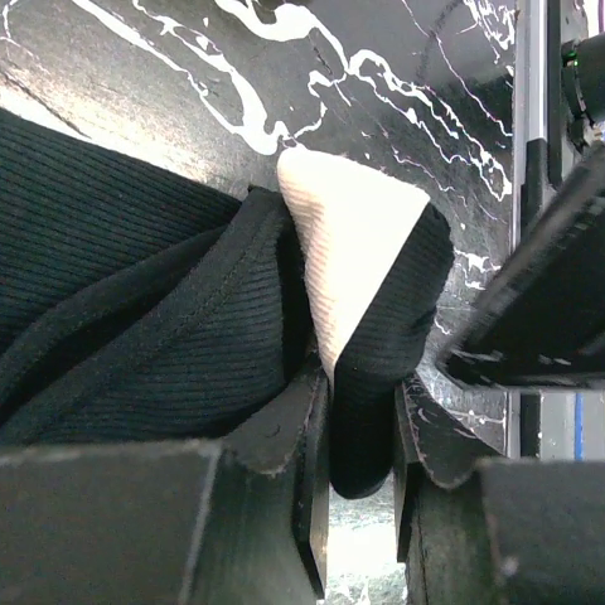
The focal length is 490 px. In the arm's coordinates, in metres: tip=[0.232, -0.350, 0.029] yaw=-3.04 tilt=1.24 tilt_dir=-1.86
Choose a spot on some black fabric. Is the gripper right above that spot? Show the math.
Black fabric: pixel (382, 353)
Going straight down, the gripper lands at: (364, 370)
Offset right in the image ~ -0.020 m (measured parallel to the ground, though from here the point appears right of the landing spot)
Offset up in the image ~ 0.002 m
Image right, in the arm's axes = (cos(yaw), sin(yaw)) = (cos(-3.04), sin(-3.04)) = (-0.995, -0.101)
Image up, in the arm's axes = (-sin(yaw), cos(yaw)) = (0.101, -0.995)
Move = offset right * image right + offset up * image up = -0.020 * (-0.995, -0.101) + 0.002 * (0.101, -0.995) = (0.020, 0.000) m
Goal = tip + move = (0.232, -0.350) + (0.020, 0.000) = (0.252, -0.350) m
Length of the move = sqrt(0.020**2 + 0.000**2) = 0.02000 m
Lined up (within 0.02 m)? 0.02000 >= 0.02, so no
